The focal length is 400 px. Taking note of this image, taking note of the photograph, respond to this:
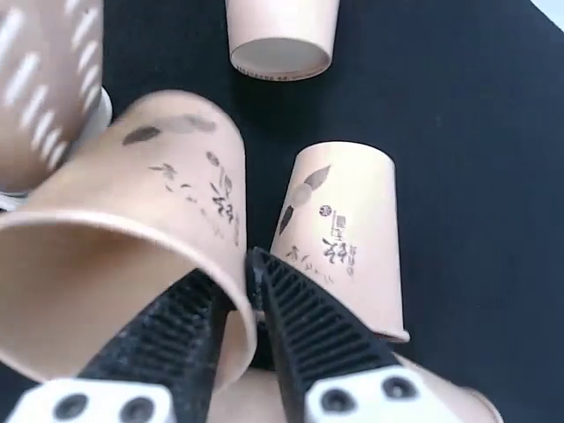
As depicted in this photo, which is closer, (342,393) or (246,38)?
(342,393)

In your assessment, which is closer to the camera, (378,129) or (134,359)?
(134,359)

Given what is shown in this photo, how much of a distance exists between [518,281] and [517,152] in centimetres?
9.6

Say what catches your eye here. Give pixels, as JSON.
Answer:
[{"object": "paper cup", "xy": [133, 229]}]

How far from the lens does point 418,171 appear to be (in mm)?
267

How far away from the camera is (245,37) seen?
187 mm

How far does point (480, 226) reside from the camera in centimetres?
28.0

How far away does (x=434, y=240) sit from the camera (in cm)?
26.5

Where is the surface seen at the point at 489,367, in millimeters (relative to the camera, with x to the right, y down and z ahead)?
(142, 108, 268)

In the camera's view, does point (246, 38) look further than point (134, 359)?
Yes

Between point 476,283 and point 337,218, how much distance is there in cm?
15.3

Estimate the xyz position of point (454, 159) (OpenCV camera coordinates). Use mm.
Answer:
(123, -32, 280)

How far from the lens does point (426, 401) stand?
7.4cm

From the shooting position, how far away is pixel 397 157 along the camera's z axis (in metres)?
0.263

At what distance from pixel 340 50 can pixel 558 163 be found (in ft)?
0.667

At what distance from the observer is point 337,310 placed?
102 mm

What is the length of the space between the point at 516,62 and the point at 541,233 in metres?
0.135

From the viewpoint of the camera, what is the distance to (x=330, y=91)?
0.819 feet
